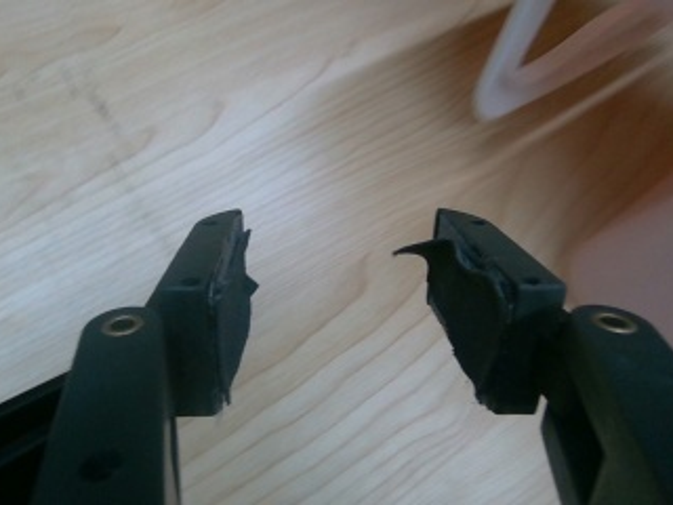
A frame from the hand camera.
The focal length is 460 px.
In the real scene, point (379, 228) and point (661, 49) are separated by 25.1 cm, point to point.
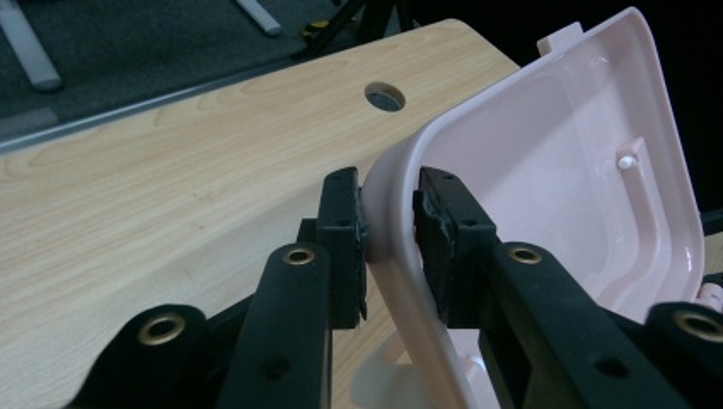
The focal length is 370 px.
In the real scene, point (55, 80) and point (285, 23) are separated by 86.4 cm, point to point.
